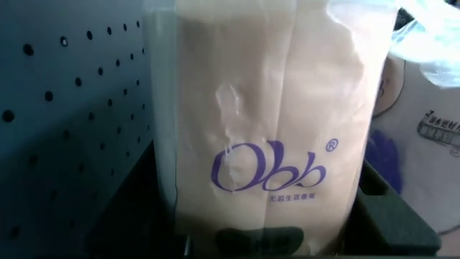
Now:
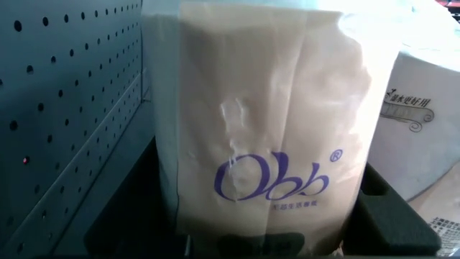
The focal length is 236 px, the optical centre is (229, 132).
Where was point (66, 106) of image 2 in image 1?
[143, 148]
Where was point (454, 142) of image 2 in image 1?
out of view
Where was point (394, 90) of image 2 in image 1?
[431, 112]
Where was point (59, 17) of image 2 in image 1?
[133, 84]
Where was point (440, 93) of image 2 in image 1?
out of view
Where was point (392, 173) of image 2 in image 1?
[438, 196]
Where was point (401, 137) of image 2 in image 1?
[443, 161]
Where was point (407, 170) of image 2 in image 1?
[454, 194]
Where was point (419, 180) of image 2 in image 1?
out of view
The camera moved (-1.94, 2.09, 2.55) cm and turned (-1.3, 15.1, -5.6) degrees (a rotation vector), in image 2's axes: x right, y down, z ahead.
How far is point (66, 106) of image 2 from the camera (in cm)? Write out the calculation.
Match in image 1: (143, 148)
Lens distortion: small
With the camera's turn undone = (143, 148) rotated by (1.3, -15.1, 5.6) degrees = (62, 132)
Shift in y = 132 - 106 = 26 px
Pixels from centre = 132 - 132 = 0 px
Depth = (focal length * move down - pixels from centre * move ahead) / shift = (236 * 2.09 - 0 * 2.55) / 26 = (493.24 - 0) / 26 = 493.24 / 26 = 19.0 cm
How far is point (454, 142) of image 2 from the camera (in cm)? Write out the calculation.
Match in image 1: out of view, so can't triangulate
Estimated depth: about 12.0 cm
